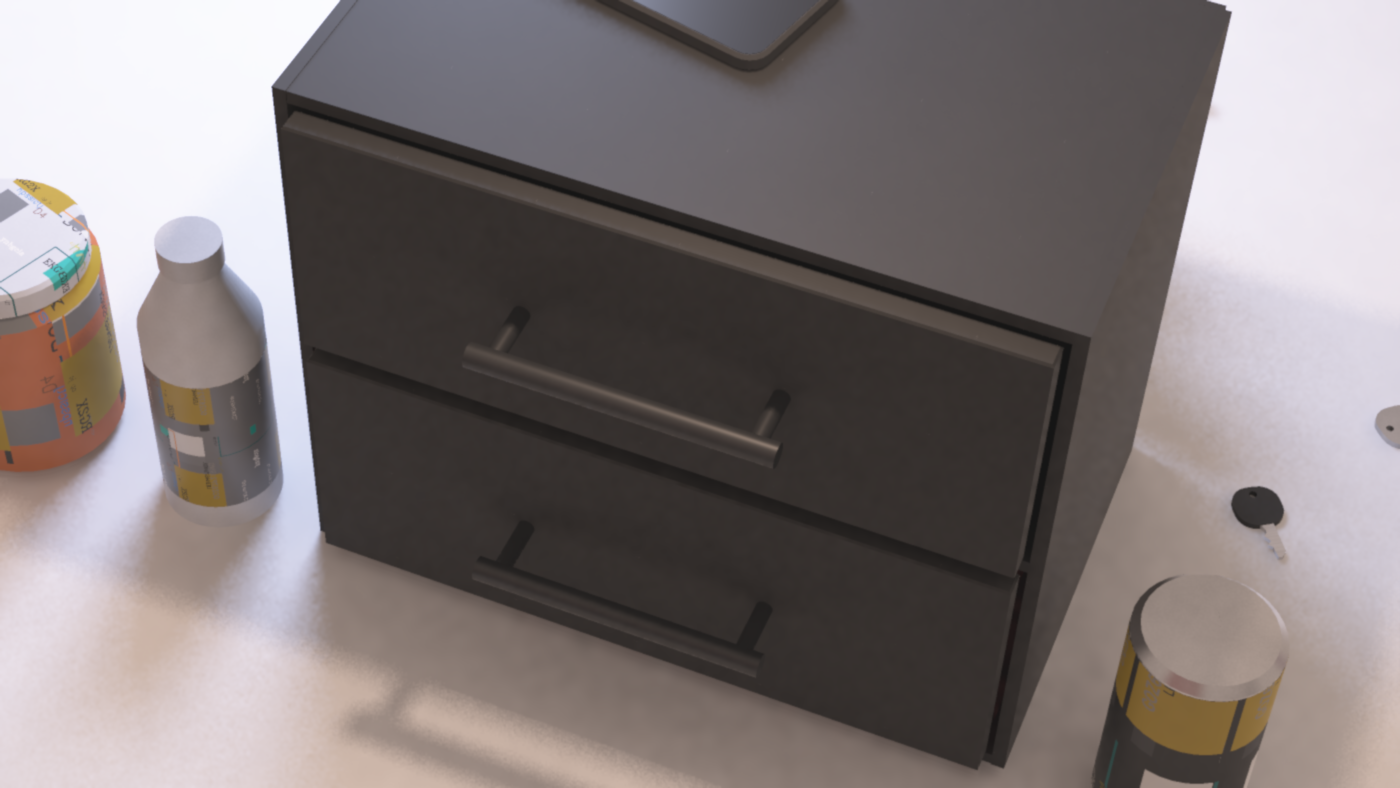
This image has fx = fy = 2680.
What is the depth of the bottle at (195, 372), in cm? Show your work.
True size: about 5.6 cm
Opposite edges: (146, 381), (269, 361)
Apparent size = sqrt((269 - 146)^2 + (381 - 361)^2) = 125 px
Depth = focal length * true size / apparent size = 2680 * 5.6 / 125 = 120.1 cm
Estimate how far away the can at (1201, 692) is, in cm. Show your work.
True size: about 6.4 cm
Opposite edges: (1117, 672), (1271, 710)
Apparent size = sqrt((1271 - 1117)^2 + (710 - 672)^2) = 159 px
Depth = focal length * true size / apparent size = 2680 * 6.4 / 159 = 107.9 cm
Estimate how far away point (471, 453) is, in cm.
117.6
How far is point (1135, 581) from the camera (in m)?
1.280
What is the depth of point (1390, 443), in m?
1.344
